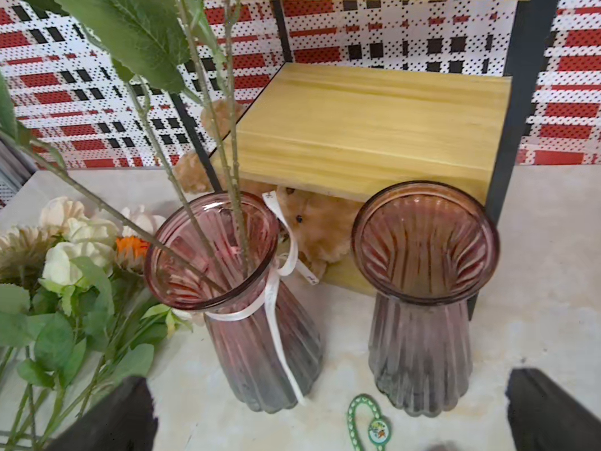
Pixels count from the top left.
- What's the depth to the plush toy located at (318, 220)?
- 43.1 cm.
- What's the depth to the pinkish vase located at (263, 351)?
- 33.5 cm.
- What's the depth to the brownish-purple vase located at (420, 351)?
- 30.4 cm.
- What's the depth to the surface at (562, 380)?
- 37.3 cm.
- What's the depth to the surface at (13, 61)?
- 62.8 cm.
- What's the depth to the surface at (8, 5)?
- 55.1 cm.
